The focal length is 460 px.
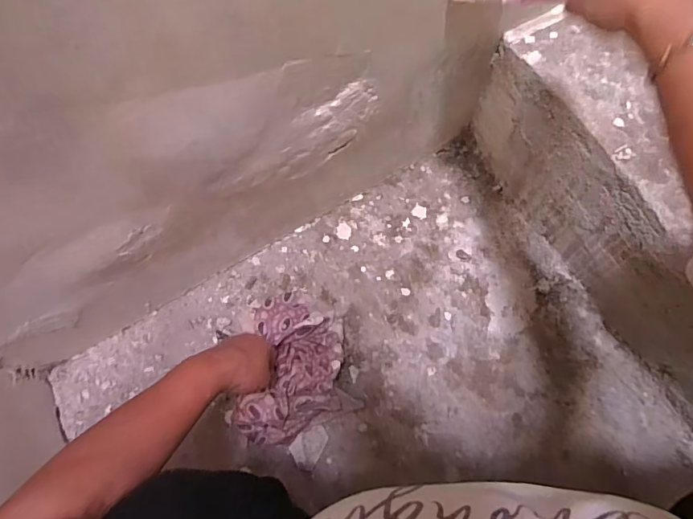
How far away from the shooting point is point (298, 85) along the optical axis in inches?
17.68

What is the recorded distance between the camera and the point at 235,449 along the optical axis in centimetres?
61.6

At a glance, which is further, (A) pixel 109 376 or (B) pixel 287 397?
(A) pixel 109 376

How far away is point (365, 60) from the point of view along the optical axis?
1.540 ft

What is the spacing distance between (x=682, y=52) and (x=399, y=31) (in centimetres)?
25.9

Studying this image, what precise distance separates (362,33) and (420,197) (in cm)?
34.2

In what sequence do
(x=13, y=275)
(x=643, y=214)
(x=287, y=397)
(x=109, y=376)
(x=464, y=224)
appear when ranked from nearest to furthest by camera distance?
(x=13, y=275)
(x=643, y=214)
(x=287, y=397)
(x=109, y=376)
(x=464, y=224)

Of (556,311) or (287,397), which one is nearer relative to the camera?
(287,397)

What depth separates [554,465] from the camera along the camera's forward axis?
0.616 m

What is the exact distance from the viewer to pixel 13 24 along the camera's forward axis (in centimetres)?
27.4

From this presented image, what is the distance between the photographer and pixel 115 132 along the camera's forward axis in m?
0.376

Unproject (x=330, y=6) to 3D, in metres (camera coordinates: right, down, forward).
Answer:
(-0.013, -0.216, 0.392)

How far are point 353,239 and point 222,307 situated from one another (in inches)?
8.84

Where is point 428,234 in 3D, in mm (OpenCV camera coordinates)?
(129, -39, 723)

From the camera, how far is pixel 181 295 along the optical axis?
675 millimetres

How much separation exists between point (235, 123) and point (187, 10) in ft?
0.386

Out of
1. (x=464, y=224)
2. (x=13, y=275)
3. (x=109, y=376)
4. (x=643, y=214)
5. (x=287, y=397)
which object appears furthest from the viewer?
(x=464, y=224)

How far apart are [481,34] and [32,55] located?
0.456m

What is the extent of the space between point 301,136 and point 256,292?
275mm

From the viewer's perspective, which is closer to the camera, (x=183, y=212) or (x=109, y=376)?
(x=183, y=212)

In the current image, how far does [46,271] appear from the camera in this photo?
0.464 meters

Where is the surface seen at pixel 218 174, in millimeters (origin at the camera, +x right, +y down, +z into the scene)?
(-136, -90, 484)

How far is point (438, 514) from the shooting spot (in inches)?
11.56
